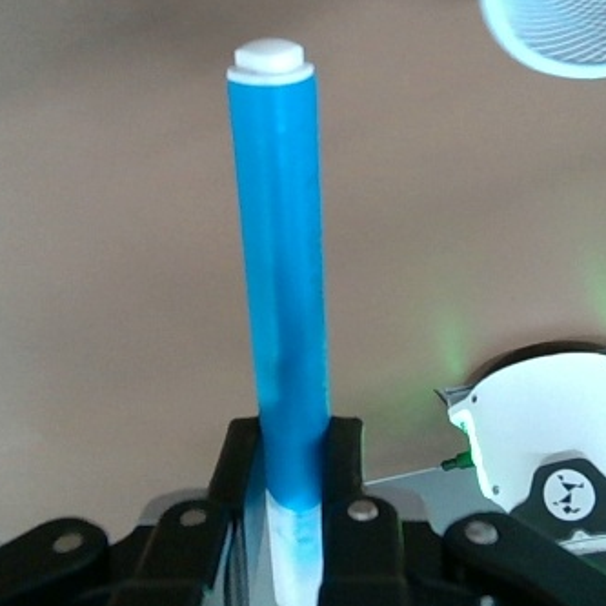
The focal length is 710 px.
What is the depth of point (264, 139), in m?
0.116
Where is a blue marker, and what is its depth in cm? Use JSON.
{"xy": [270, 79], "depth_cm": 11.2}
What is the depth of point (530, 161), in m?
0.414
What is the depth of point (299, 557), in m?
0.153
